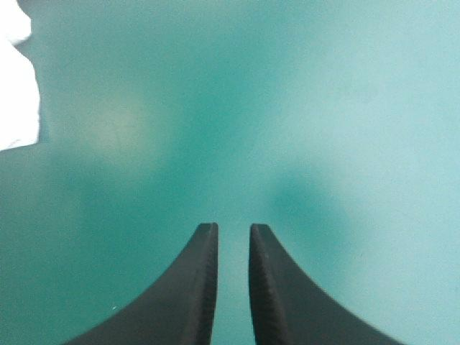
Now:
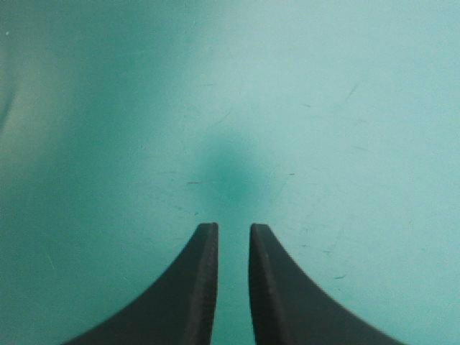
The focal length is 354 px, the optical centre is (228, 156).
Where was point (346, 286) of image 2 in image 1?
out of view
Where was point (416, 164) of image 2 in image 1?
out of view
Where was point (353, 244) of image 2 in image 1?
out of view
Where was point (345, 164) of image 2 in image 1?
out of view
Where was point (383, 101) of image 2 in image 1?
out of view
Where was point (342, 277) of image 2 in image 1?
out of view
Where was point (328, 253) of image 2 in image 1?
out of view
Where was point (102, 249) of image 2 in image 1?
out of view
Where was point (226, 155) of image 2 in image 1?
out of view
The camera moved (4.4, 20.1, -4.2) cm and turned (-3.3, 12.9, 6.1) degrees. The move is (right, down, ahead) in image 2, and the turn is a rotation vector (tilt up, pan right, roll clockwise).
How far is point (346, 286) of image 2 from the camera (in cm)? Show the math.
Same point in image 1: out of view, so can't triangulate
Depth by eye ≈ 28.7 cm
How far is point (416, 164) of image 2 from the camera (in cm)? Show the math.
Same point in image 1: out of view, so can't triangulate
Depth by eye ≈ 28.4 cm
